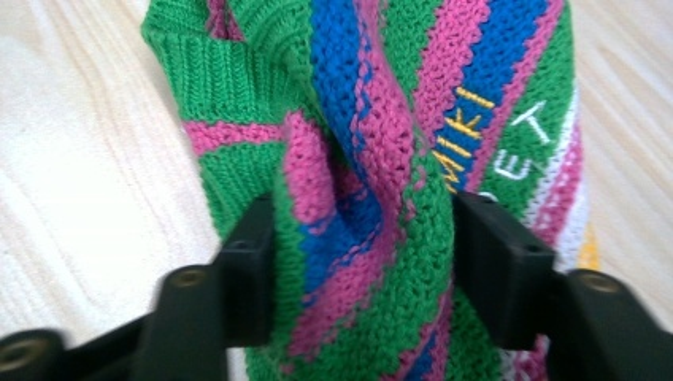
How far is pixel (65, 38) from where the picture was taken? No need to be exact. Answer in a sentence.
Judging by eye, pixel (65, 38) is 12 centimetres from the camera.
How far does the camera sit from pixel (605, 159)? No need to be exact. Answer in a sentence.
Looking through the camera, pixel (605, 159) is about 12 centimetres away.
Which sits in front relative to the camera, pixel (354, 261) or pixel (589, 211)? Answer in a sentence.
The nearer to the camera, of pixel (354, 261) and pixel (589, 211), is pixel (354, 261).
